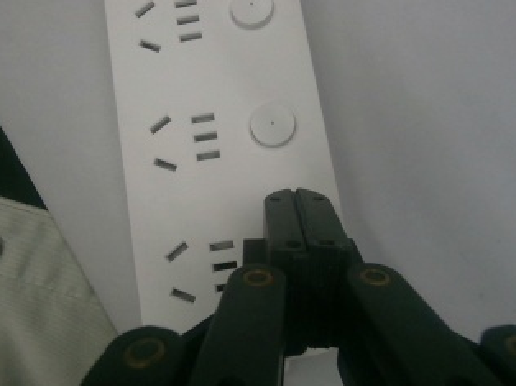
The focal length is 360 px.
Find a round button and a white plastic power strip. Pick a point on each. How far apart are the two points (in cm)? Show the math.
Round button: at (273, 120), depth ≈ 11.5 cm
White plastic power strip: at (224, 138), depth ≈ 11.6 cm
Offset across the image ≈ 1.7 cm
Depth offset = 11.6 − 11.5 = 0.1 cm
Total distance = √(offset across the image² + depth offset²) = √(1.7² + 0.1²) = 1.7 cm
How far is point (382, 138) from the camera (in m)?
0.144
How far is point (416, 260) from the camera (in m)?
0.138
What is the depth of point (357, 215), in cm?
14.1
